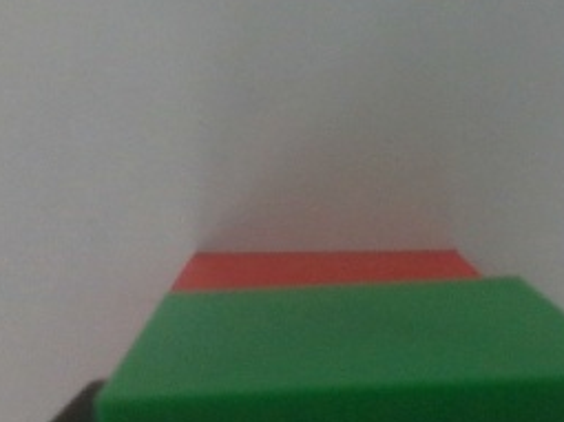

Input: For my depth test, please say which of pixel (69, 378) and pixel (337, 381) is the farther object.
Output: pixel (69, 378)
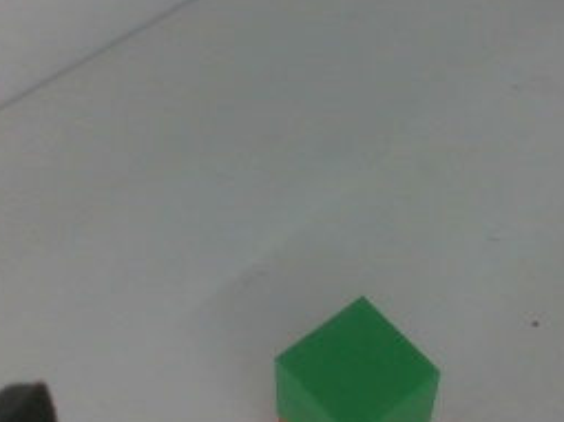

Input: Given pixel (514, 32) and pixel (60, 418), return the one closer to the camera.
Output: pixel (60, 418)
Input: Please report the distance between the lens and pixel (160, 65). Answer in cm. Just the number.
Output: 73
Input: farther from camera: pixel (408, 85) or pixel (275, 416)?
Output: pixel (408, 85)
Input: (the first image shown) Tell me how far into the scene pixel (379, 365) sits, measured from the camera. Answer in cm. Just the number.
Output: 11
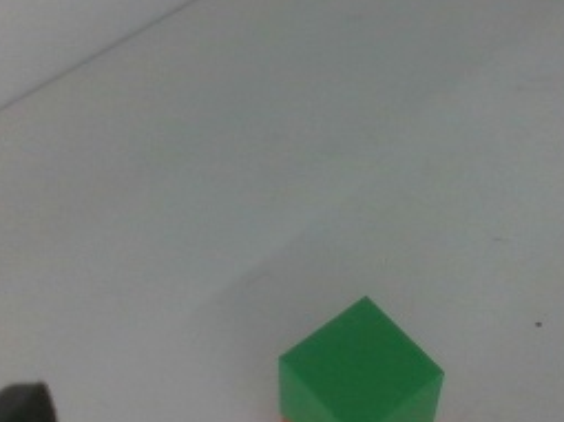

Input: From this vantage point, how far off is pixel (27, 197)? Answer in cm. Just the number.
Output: 65
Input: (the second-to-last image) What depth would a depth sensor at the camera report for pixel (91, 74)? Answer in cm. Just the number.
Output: 72
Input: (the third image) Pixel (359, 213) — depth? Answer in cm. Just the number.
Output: 64
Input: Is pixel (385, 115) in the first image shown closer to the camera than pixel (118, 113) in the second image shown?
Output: yes
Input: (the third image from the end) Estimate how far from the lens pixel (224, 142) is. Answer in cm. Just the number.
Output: 18
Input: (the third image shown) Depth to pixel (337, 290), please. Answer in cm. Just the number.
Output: 60
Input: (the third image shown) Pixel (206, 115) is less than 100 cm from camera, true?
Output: yes
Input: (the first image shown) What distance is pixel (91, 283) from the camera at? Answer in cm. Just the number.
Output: 18
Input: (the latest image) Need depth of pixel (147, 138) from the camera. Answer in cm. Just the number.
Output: 69
